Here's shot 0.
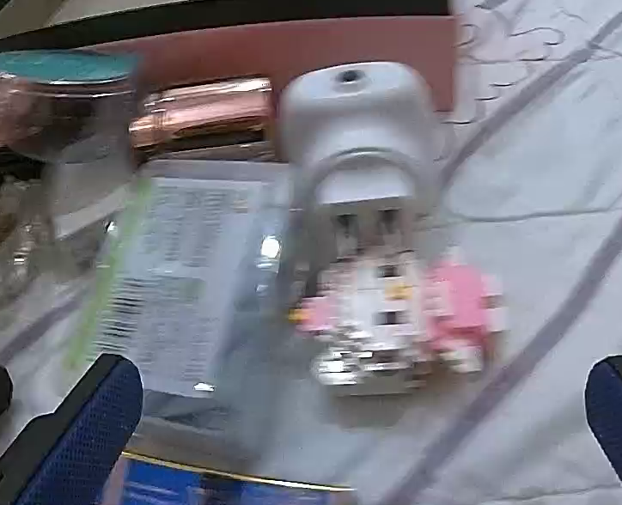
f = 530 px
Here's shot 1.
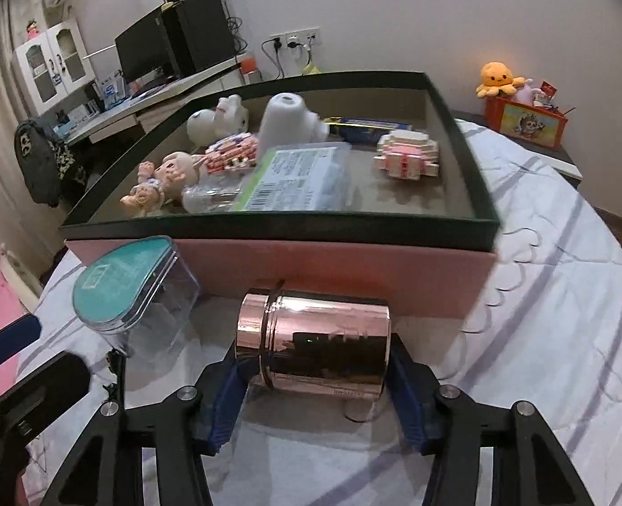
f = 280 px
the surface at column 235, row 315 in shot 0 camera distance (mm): 139
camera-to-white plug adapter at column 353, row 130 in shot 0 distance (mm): 152
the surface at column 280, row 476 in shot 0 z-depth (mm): 139
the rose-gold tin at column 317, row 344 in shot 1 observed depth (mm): 85
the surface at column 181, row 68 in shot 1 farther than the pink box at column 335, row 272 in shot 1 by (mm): 803
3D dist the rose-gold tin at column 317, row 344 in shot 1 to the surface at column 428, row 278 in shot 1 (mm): 49
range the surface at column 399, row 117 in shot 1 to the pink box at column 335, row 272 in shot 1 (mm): 223
